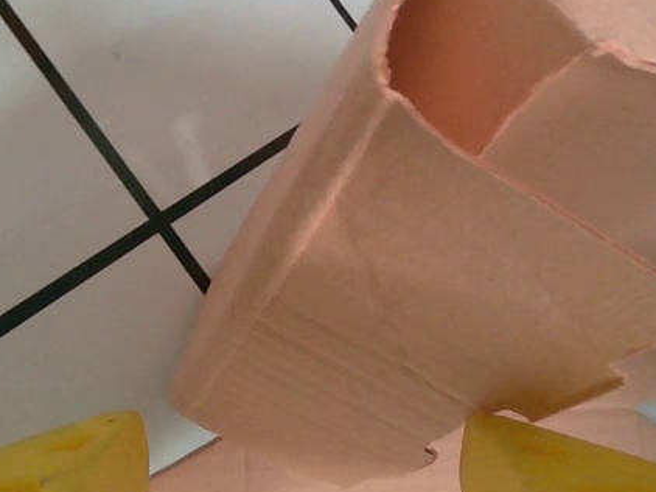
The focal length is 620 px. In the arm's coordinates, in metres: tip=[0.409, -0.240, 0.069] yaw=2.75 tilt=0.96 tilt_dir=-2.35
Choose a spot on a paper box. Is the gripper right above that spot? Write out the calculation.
Paper box: pixel (541, 119)
Where the gripper would land: (183, 454)
Gap right in the image ≈ 0.002 m
Gap up in the image ≈ 0.031 m
Image right, in the arm's axes = (cos(yaw), sin(yaw)) = (cos(2.75), sin(2.75)) = (-0.924, 0.382)
Image up, in the arm's axes = (-sin(yaw), cos(yaw)) = (-0.382, -0.924)
Move = gap right * image right + gap up * image up = 0.002 * (-0.924, 0.382) + 0.031 * (-0.382, -0.924) = (-0.014, -0.028) m
New position = tip + move = (0.409, -0.240) + (-0.014, -0.028) = (0.395, -0.268) m
Distance to move = sqrt((-0.014)^2 + (-0.028)^2) = 0.031 m
Lined up (within 0.02 m)? 0.031 >= 0.02, so no
